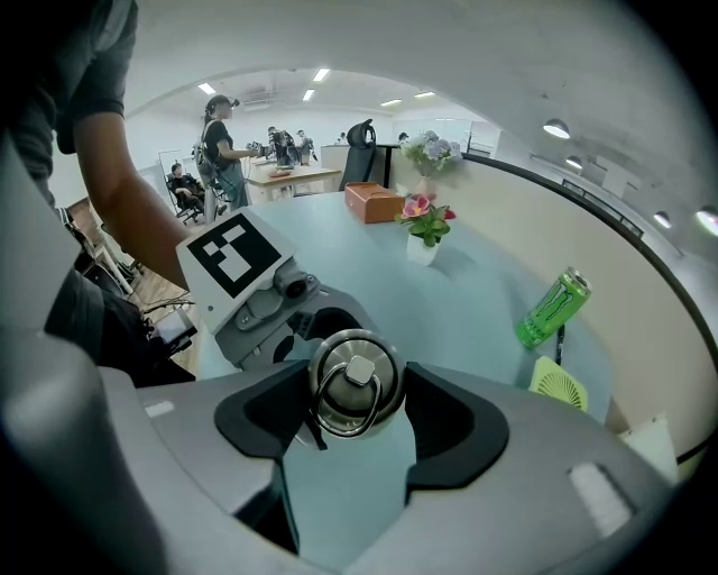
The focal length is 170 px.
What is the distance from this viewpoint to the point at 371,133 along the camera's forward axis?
0.876 metres

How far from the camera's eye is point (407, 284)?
34.9cm

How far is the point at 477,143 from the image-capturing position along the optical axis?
3.327 meters

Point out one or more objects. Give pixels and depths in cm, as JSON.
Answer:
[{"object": "steel lid", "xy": [350, 385], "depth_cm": 9.1}]

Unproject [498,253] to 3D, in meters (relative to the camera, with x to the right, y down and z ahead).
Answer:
(0.477, -0.094, 0.484)

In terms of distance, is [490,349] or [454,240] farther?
[454,240]

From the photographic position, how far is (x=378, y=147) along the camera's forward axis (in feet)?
2.964

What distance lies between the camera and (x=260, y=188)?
1264 millimetres

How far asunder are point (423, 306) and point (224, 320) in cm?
30.1

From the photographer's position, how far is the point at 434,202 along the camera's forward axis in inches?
28.30

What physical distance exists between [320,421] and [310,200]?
0.841 m

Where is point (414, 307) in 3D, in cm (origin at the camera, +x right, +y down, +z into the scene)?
(10.0, 5.0, 30.5)

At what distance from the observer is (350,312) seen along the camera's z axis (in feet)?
0.544

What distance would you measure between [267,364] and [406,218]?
34.2 cm

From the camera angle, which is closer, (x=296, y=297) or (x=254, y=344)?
(x=254, y=344)

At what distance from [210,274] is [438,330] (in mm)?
306

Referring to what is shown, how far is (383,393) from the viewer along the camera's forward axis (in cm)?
9.3
